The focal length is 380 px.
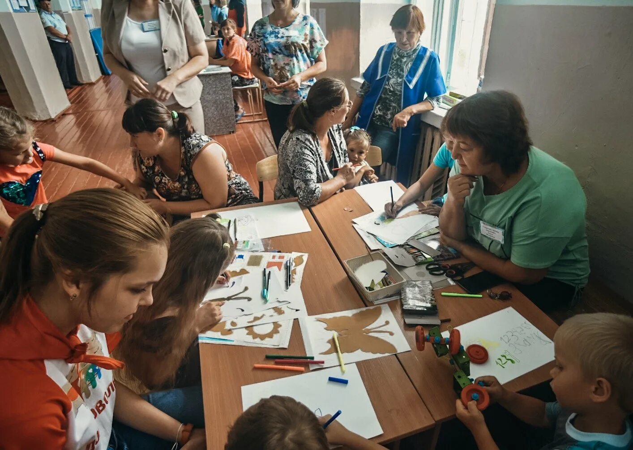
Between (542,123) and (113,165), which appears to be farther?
(113,165)

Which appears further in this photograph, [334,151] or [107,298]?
[334,151]

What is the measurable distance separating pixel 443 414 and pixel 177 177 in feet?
5.62

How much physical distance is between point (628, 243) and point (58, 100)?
7.50 meters

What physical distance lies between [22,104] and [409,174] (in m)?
5.87

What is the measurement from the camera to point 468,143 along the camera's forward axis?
4.71 feet

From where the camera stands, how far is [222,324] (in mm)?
1269

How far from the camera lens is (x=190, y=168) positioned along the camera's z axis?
2.02 metres

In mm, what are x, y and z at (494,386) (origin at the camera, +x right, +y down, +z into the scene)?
(467, 424, 1009)

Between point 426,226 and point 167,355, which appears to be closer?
point 167,355

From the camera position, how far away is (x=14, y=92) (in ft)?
18.4

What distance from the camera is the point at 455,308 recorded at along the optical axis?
4.22 feet

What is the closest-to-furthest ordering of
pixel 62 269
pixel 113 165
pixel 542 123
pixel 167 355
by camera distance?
1. pixel 62 269
2. pixel 167 355
3. pixel 542 123
4. pixel 113 165

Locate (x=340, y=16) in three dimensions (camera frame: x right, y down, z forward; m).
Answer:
(0.25, -2.10, 3.88)

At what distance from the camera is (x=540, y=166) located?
4.60 ft

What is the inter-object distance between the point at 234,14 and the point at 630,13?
20.0 ft

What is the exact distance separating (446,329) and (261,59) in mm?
2694

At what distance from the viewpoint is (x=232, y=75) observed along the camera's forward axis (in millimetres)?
5797

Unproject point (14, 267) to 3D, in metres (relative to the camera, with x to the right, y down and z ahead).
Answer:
(-0.63, 0.09, 0.80)

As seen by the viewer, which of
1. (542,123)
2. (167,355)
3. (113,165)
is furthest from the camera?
(113,165)

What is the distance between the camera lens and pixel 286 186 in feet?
7.33

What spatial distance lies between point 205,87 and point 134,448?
15.3 feet

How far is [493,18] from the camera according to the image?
2199 millimetres
